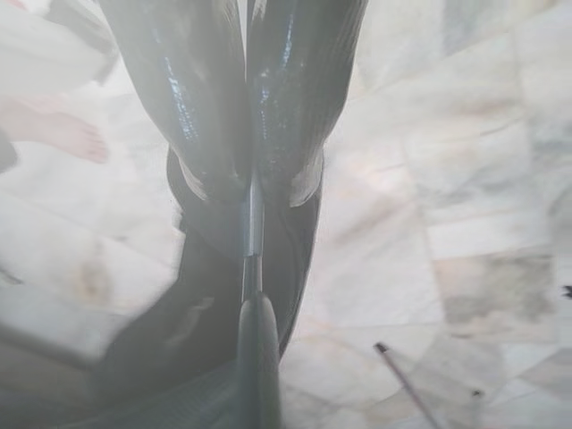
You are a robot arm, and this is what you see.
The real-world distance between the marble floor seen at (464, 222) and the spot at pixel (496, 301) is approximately 28.0 cm.
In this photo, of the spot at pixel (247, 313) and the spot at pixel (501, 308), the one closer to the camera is the spot at pixel (247, 313).
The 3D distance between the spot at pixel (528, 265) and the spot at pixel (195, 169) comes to 111.6 cm.
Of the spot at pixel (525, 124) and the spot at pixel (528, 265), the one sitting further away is the spot at pixel (528, 265).
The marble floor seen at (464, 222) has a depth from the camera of 90.4 cm.
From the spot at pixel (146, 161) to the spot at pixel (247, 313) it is 90.2 cm.
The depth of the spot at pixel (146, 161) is 90.4 cm.
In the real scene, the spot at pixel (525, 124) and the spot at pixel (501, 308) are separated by 51.8 cm, point to point.
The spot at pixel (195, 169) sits 6.9 cm from the camera.
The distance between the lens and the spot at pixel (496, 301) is 100.1 cm.
